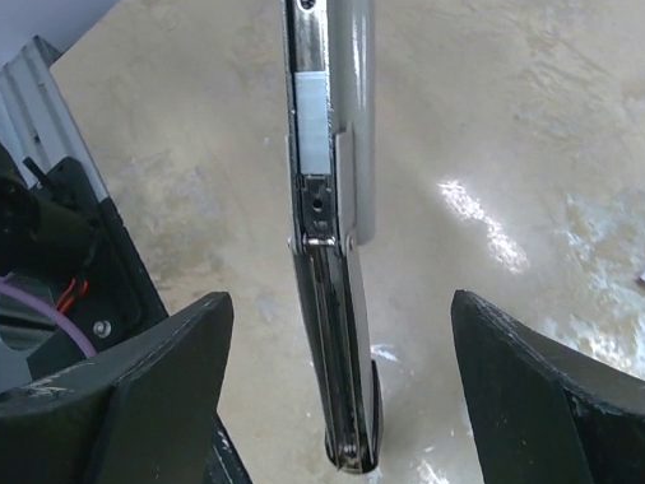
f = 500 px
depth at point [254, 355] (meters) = 0.351
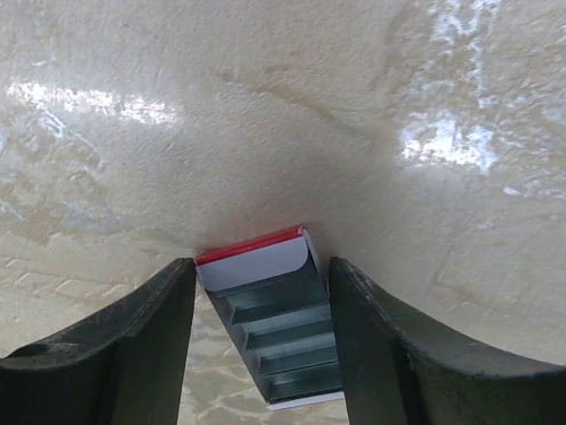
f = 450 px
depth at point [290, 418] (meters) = 0.188
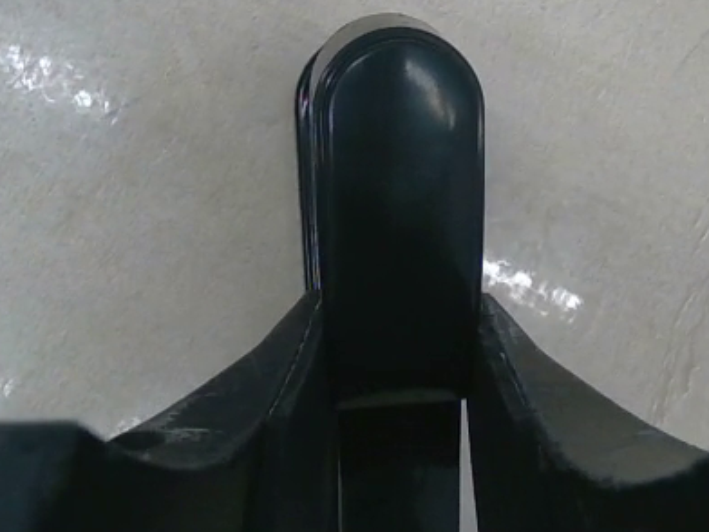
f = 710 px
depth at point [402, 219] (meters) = 0.112
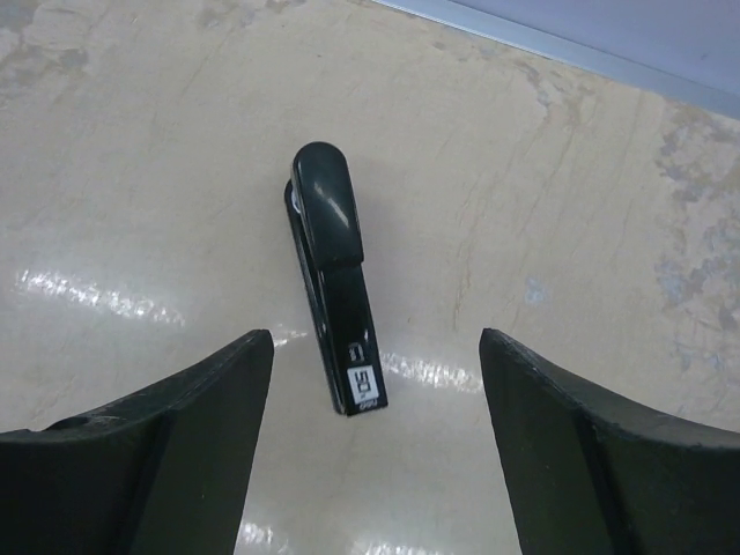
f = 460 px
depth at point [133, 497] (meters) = 0.066
